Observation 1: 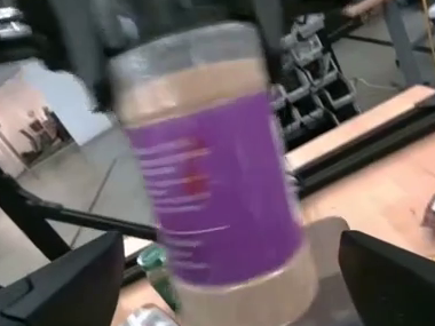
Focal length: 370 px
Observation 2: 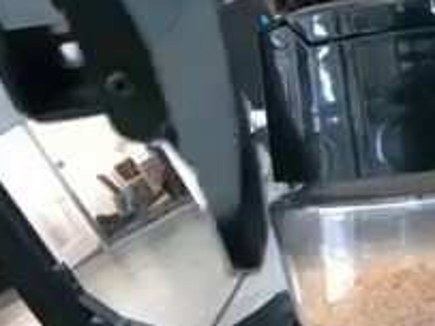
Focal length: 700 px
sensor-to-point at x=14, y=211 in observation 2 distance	672 millimeters
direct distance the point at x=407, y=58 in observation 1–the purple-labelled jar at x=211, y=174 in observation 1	2807 millimeters
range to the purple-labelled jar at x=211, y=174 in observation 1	103 millimeters
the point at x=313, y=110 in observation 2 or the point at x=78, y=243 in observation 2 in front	The point at x=313, y=110 in observation 2
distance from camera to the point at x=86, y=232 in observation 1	3268 millimeters
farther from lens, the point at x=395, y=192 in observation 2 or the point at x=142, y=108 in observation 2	The point at x=142, y=108 in observation 2
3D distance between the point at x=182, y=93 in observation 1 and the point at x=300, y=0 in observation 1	102 millimeters
